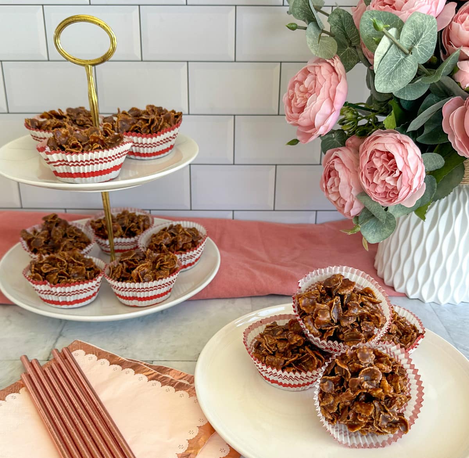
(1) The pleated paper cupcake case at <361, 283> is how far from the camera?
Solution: approximately 59.9cm
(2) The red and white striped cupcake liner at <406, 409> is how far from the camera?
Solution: approximately 52.4cm
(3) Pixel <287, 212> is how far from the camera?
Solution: approximately 85.4cm
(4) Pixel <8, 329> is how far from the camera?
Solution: approximately 66.3cm
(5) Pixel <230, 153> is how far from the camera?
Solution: approximately 81.8cm
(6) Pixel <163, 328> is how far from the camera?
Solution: approximately 66.5cm
